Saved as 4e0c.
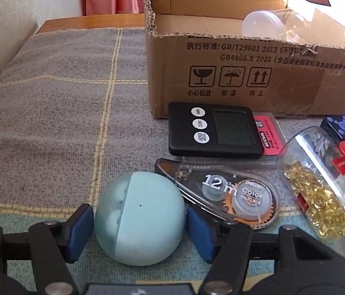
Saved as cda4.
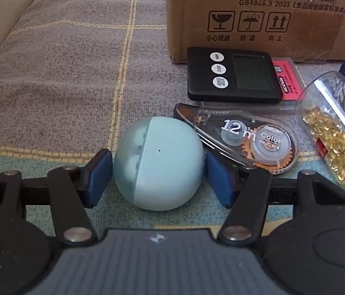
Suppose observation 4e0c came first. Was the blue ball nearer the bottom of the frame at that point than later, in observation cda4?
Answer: Yes
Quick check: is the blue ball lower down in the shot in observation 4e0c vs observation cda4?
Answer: Yes
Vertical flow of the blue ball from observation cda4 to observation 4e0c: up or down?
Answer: Down
